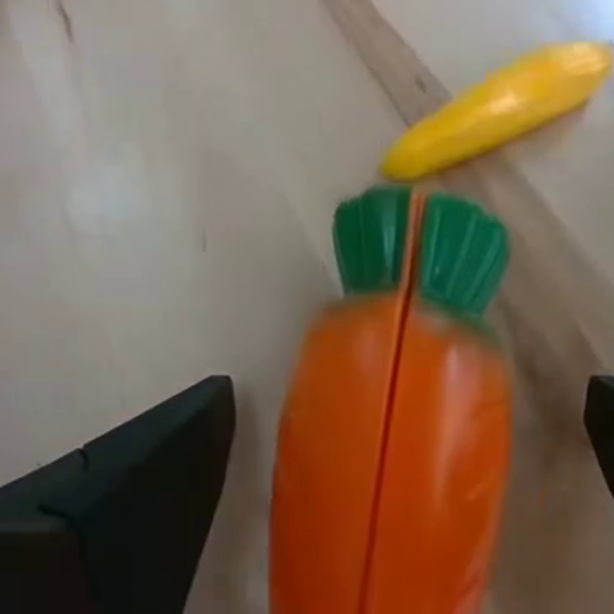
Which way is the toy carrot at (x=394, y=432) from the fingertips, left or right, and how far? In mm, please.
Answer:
left 8 mm
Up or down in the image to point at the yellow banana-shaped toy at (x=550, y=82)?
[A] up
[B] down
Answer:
[A]
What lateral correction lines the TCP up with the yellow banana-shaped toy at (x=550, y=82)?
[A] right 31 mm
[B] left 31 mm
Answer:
[A]
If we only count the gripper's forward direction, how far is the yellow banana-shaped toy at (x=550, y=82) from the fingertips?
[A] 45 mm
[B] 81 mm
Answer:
[A]
